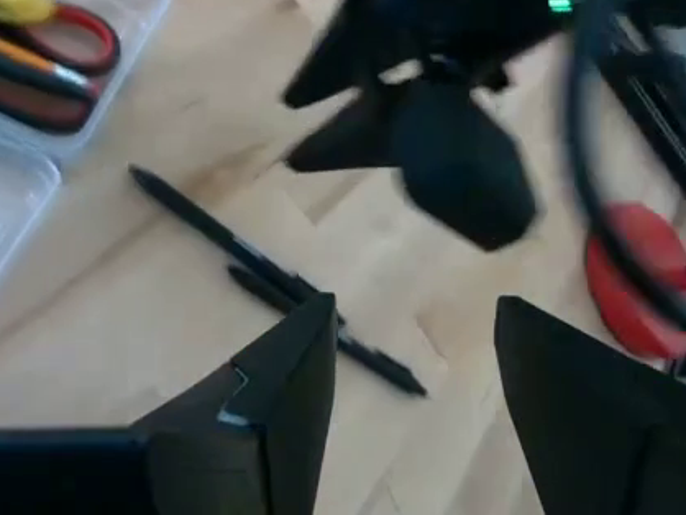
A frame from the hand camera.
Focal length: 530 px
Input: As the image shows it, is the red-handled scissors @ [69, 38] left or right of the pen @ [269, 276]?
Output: Left
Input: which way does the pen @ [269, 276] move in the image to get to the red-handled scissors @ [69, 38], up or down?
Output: Up
